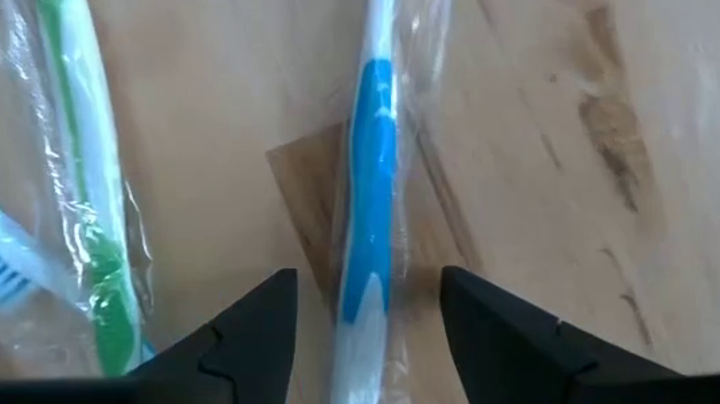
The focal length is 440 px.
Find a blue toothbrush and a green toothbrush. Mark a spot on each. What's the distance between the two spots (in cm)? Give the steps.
Blue toothbrush: pixel (372, 153), depth ≈ 10.1 cm
Green toothbrush: pixel (79, 86), depth ≈ 10.5 cm
Difference across the image ≈ 7.3 cm
Depth difference = 10.5 - 10.1 = 0.4 cm
Straight-line distance = √(difference across the image² + depth difference²) = √(7.3² + 0.4²) = 7.3 cm
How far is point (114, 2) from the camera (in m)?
0.107
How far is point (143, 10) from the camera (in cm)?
10.7
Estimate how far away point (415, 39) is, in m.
0.105
